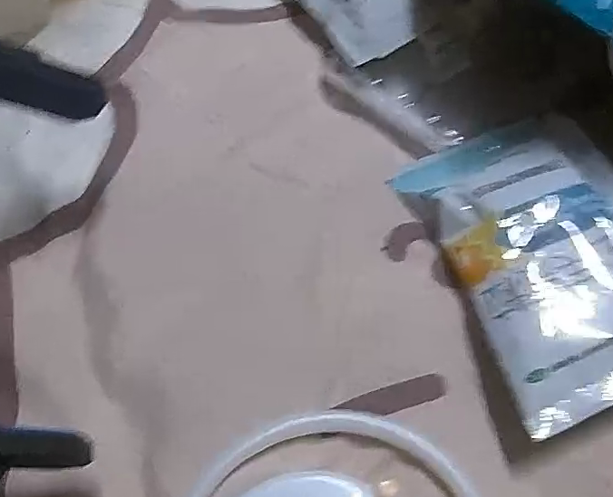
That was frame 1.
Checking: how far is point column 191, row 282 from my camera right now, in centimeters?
14.8
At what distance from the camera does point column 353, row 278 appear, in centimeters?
14.2
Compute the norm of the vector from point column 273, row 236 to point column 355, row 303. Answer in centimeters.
3.0
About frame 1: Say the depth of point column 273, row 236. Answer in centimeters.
15.2
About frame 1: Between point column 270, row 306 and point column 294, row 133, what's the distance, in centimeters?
5.9
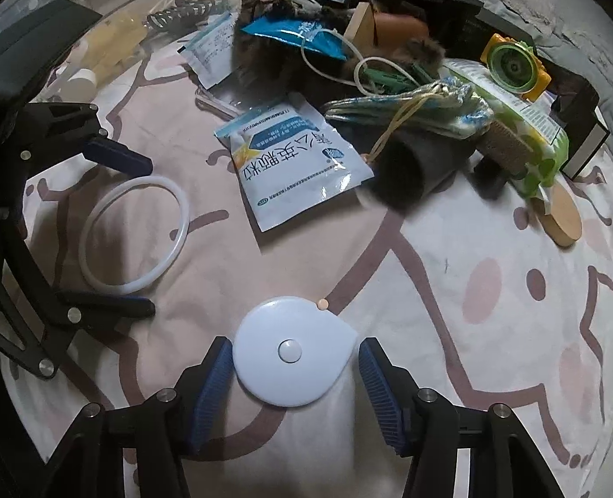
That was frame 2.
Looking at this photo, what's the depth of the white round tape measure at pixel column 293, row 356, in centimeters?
10.8
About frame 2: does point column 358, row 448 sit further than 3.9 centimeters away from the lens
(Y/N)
Y
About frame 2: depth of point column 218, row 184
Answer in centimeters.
14.1
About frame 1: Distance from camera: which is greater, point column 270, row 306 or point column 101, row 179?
point column 101, row 179
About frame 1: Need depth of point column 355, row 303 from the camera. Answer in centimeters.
13.9
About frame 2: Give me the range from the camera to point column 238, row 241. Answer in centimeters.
13.1
